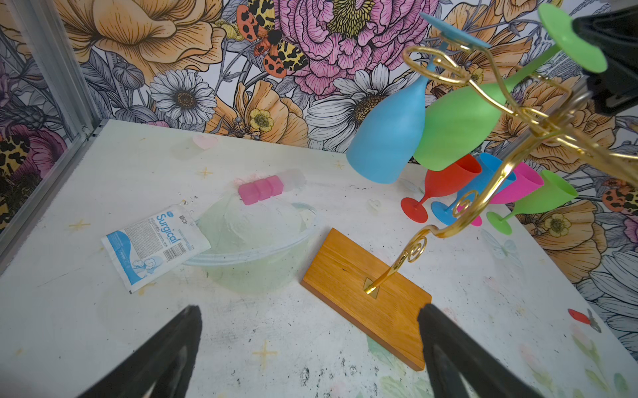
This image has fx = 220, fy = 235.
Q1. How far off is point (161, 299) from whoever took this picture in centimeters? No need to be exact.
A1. 30 centimetres

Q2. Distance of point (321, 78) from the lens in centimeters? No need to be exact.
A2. 51 centimetres

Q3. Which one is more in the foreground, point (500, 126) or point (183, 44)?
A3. point (183, 44)

